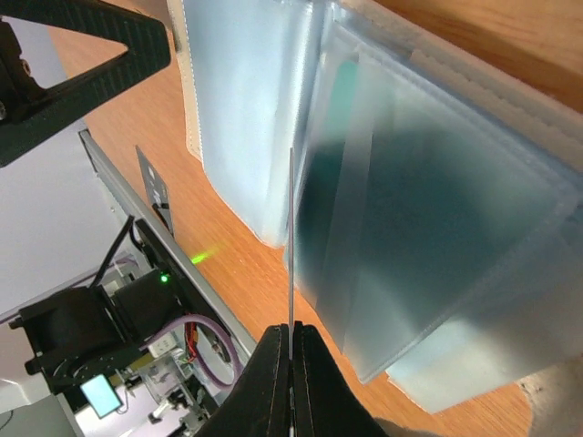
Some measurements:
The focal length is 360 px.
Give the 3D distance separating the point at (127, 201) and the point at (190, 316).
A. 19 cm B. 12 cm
A

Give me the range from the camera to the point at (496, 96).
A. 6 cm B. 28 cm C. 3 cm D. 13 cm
A

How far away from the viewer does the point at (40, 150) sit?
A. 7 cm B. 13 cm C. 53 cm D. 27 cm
C

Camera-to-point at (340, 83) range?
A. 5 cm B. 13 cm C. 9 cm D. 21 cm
C

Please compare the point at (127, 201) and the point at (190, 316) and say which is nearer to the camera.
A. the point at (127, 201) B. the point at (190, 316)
B

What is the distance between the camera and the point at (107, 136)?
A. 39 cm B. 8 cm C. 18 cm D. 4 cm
A

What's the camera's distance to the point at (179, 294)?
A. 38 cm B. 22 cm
A

